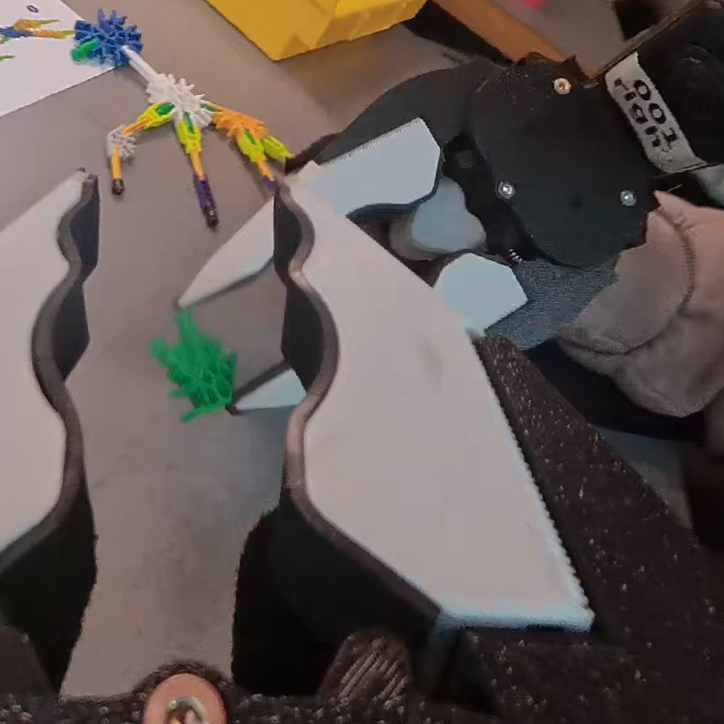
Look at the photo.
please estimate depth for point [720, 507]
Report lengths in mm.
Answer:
Depth: 451 mm.
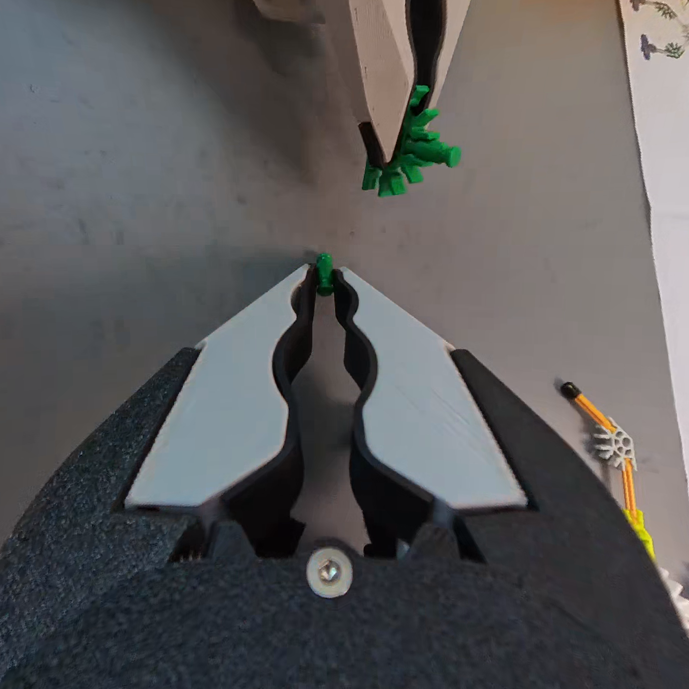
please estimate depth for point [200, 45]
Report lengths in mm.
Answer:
Depth: 151 mm.
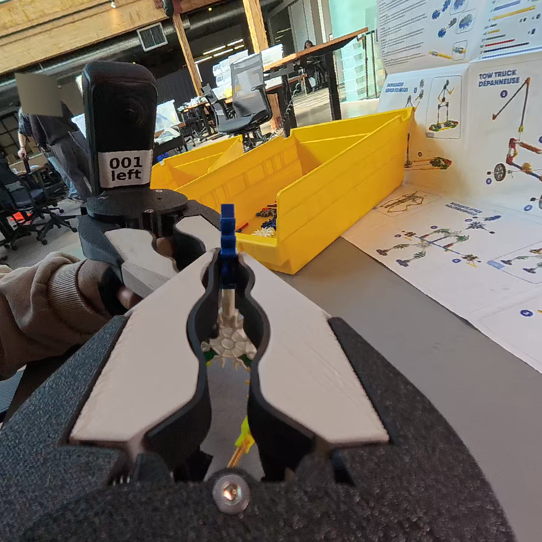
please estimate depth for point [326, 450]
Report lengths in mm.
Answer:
Depth: 63 mm.
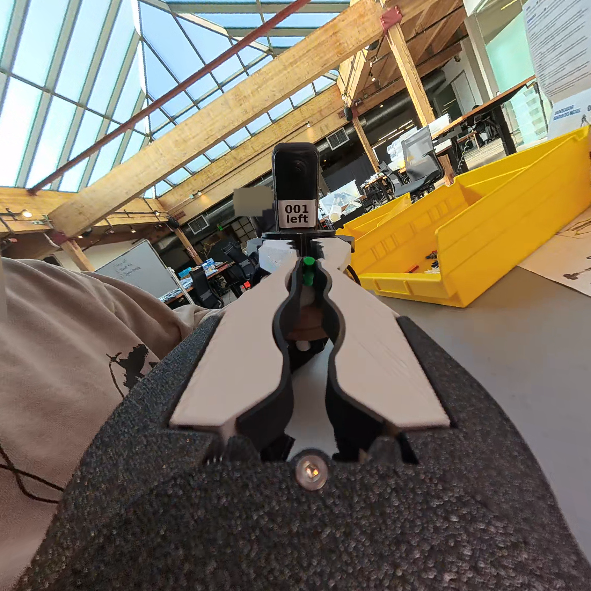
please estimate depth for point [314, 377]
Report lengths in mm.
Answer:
Depth: 363 mm.
